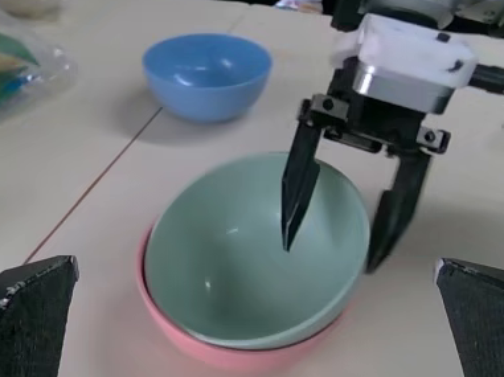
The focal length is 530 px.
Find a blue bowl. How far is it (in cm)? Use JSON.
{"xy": [208, 73], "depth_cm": 52.8}
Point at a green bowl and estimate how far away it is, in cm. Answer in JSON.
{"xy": [253, 246], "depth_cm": 32.8}
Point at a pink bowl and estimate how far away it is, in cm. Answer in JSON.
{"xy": [229, 360], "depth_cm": 27.1}
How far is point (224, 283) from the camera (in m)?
0.32
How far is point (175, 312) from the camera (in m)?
0.29
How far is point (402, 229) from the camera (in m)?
0.29
